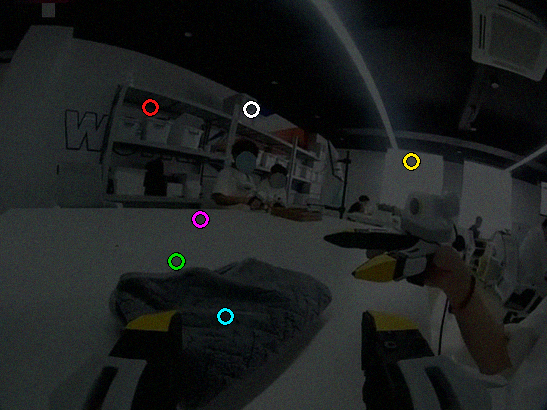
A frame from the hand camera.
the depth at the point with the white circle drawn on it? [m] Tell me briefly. Depth: 2.96m.
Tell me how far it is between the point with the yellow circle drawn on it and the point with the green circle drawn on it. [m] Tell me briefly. My estimate is 6.01m.
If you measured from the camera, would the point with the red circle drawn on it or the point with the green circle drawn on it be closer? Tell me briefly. The point with the green circle drawn on it is nearer the lens.
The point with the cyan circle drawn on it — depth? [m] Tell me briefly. 0.17m, roughly.
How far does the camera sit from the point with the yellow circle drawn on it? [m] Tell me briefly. That's 4.80m.
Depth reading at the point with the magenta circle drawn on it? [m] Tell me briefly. Close to 0.93m.
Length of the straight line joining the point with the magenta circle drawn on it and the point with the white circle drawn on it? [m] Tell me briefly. 2.51m or so.
